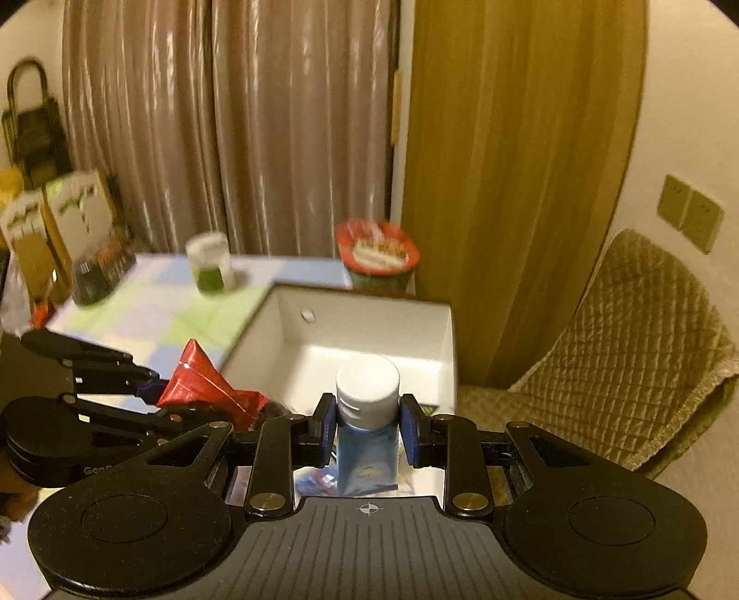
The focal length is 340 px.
Question: Measure how far the spot at pixel 448,142 and the spot at pixel 175,303 are from each other.
(a) 21.8 cm (b) 61.1 cm (c) 36.5 cm
Answer: b

Question: What's the z-distance of the spot at pixel 448,142 from the camera?
(a) 37.5 cm (b) 58.0 cm
Answer: b

Question: What is the distance between the spot at pixel 534,237 and the spot at pixel 293,351, measured point to point?
(a) 56.6 cm (b) 18.5 cm (c) 32.3 cm
Answer: a

Question: Report the depth value at the spot at pixel 293,351.
(a) 51.3 cm (b) 102.4 cm
Answer: a

Question: In this picture, how far from the camera is the spot at pixel 534,237?
(a) 69.3 cm (b) 43.5 cm
Answer: a

